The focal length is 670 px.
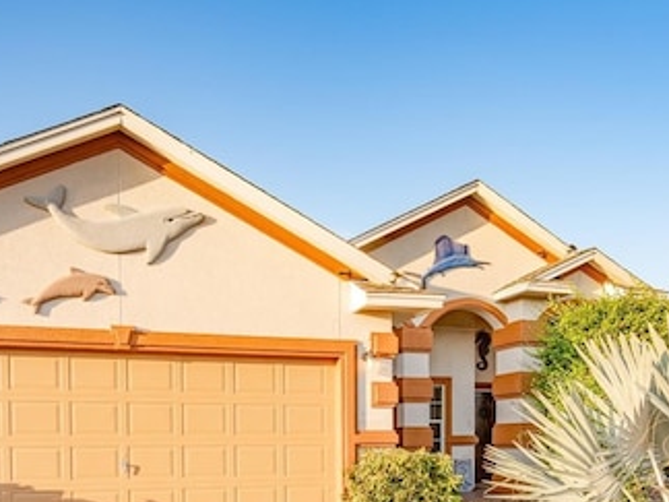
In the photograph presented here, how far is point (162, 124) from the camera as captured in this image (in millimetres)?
9110

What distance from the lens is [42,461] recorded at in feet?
26.6

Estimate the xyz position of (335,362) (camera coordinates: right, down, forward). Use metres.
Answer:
(0.00, 1.66, 9.74)

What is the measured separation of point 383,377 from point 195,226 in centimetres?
352

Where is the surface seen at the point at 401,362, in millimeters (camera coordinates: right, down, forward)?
(1222, 2073, 12233)

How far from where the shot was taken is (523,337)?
1339cm

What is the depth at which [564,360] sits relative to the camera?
12.4 metres

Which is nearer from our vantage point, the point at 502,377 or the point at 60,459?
the point at 60,459

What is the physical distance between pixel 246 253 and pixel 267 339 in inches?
49.9

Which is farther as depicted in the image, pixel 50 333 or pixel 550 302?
pixel 550 302

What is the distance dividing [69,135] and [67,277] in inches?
73.0

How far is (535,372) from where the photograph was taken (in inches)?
509

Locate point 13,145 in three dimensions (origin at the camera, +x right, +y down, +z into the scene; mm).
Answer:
(-4063, -1318, 8350)

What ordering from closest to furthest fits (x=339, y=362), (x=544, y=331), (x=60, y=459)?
(x=60, y=459) < (x=339, y=362) < (x=544, y=331)

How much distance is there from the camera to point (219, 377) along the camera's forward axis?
9.16 meters

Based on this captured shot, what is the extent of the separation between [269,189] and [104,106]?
2460 mm

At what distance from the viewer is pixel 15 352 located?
8220 millimetres

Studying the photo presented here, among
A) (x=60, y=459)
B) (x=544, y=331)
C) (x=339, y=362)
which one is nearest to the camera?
(x=60, y=459)

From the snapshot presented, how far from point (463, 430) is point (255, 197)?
7913 mm

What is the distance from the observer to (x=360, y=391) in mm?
9666

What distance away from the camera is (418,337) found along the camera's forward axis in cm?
1233

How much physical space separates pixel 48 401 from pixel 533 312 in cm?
933

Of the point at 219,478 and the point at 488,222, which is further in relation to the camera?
the point at 488,222
